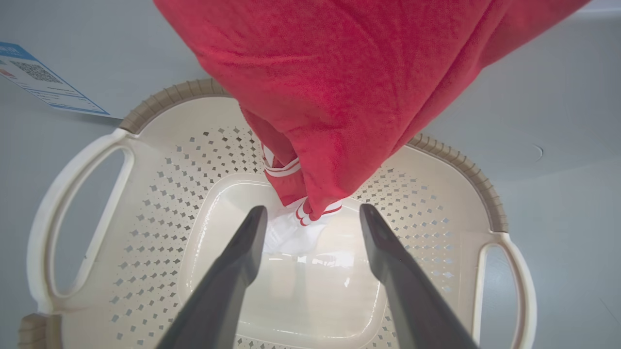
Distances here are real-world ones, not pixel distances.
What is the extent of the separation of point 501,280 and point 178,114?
385 mm

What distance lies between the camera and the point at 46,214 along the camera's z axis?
0.357ft

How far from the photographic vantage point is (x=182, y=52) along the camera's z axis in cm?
13.4

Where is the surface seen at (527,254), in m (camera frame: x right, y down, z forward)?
(0.301, 0.096, 0.323)

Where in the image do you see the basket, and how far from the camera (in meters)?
(160, 101), 0.137 meters

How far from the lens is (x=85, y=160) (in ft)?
0.387

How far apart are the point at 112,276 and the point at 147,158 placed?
0.082 metres

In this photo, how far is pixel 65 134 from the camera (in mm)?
245

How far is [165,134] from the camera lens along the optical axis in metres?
0.156

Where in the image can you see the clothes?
(340, 96)

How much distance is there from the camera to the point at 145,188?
6.45 inches

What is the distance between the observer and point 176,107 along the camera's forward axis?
0.473 ft

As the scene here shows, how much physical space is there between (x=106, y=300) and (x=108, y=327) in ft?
0.057

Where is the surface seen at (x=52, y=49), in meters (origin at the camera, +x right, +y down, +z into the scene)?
(-0.162, -0.085, 0.136)

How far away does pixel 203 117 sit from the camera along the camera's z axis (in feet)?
0.534
